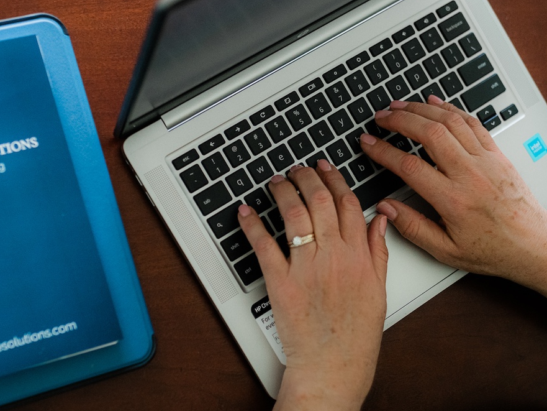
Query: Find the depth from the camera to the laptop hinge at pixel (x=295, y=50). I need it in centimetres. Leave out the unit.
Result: 61.5
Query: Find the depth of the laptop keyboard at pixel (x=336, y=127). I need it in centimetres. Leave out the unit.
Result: 61.6
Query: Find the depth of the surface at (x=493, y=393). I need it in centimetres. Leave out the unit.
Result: 63.7
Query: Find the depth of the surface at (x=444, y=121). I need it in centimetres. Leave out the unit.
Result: 62.8
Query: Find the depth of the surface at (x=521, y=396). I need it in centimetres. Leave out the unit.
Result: 64.3
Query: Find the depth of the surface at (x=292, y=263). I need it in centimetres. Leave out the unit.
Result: 58.5
